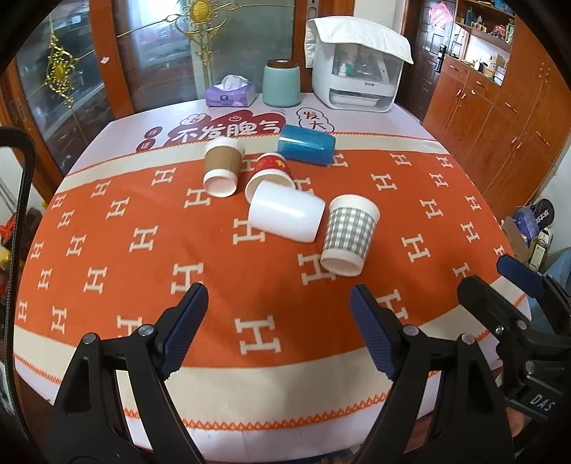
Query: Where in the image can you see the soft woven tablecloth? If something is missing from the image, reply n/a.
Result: (143, 257)
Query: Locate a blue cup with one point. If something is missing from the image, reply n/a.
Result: (307, 145)
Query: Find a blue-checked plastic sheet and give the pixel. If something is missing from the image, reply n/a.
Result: n/a
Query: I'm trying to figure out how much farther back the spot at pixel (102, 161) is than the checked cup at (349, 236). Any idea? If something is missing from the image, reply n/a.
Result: About 18.6 centimetres.
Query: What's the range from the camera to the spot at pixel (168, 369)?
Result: About 6.4 centimetres.
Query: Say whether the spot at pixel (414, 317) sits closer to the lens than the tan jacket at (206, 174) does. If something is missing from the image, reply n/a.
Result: n/a
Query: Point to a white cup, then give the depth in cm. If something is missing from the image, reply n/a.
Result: (286, 214), 28.2 centimetres
